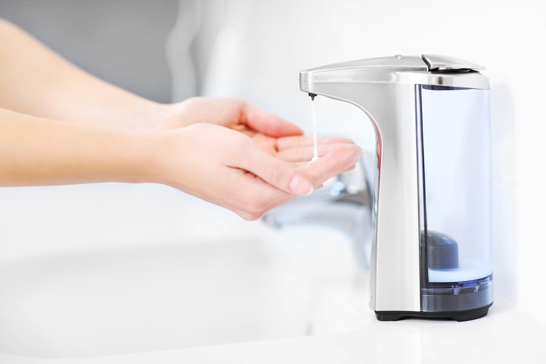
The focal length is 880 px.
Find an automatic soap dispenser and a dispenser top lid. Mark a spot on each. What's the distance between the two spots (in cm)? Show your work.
Automatic soap dispenser: pixel (423, 180), depth ≈ 63.3 cm
Dispenser top lid: pixel (401, 71), depth ≈ 61.7 cm
Offset across the image ≈ 7.9 cm
Depth offset = 63.3 − 61.7 = 1.6 cm
Distance = √(offset across the image² + depth offset²) = √(7.9² + 1.6²) = 8.1 cm
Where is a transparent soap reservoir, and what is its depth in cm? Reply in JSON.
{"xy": [456, 196], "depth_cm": 63.8}
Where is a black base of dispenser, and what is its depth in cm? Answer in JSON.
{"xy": [435, 315], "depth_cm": 64.4}
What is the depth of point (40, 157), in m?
0.66
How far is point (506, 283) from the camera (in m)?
0.69
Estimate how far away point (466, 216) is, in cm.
64.0
